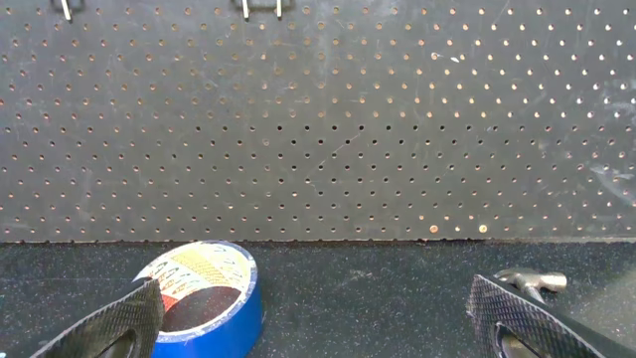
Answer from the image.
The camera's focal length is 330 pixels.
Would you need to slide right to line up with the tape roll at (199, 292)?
no
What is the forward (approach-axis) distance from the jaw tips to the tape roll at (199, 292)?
Roughly 4.8 inches.
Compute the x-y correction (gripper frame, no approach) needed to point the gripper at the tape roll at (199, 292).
Left: 4.0 inches / down: 5.4 inches.
